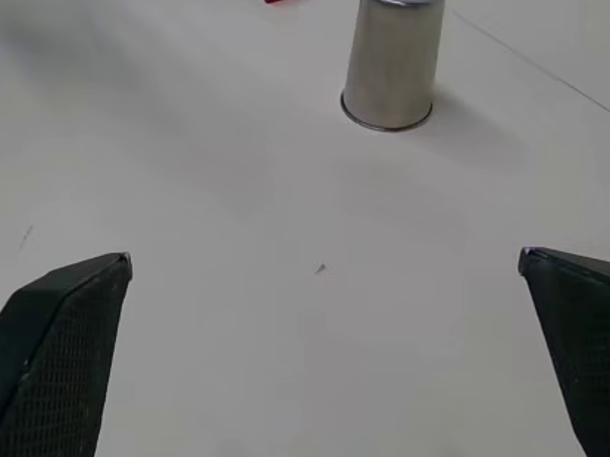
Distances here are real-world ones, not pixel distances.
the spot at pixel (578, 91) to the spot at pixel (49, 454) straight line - 38.6 cm
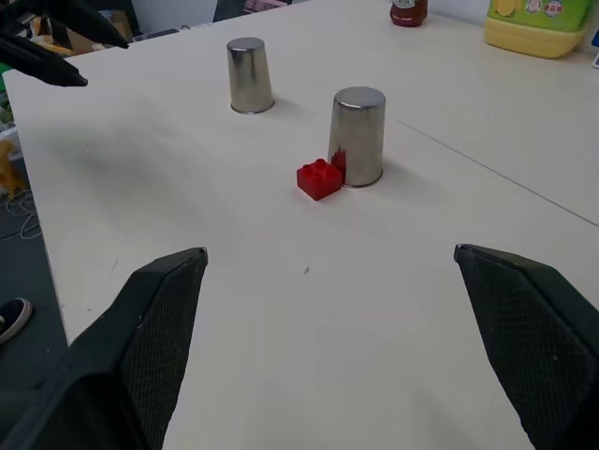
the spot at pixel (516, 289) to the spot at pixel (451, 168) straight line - 31.6 cm
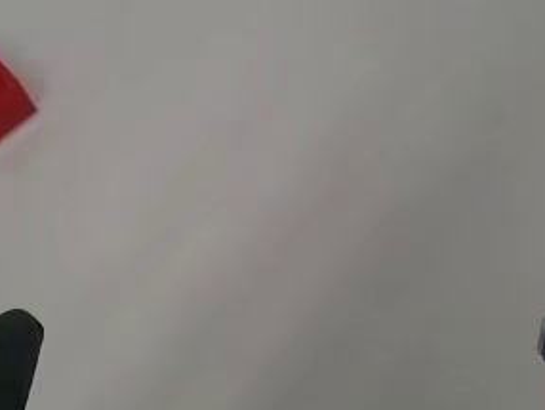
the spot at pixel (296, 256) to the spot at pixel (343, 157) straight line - 3.9 cm
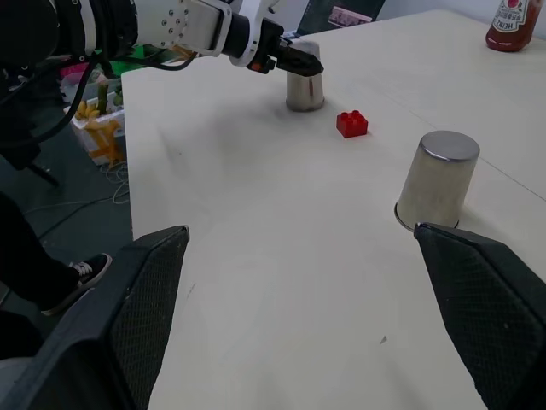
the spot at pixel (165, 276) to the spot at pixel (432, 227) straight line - 7.4 cm
